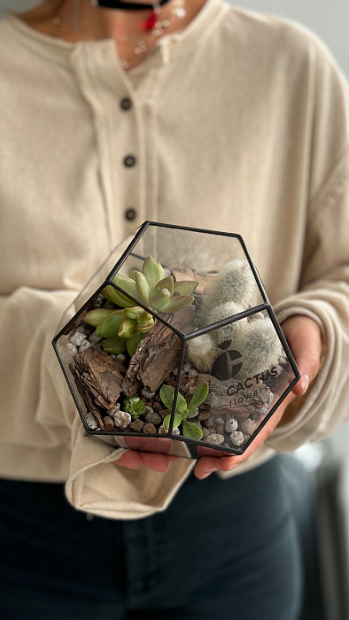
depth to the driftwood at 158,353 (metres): 0.69
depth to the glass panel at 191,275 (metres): 0.74
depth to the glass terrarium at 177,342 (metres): 0.69
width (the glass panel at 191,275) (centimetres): 12
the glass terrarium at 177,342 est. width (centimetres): 20
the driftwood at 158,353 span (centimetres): 9
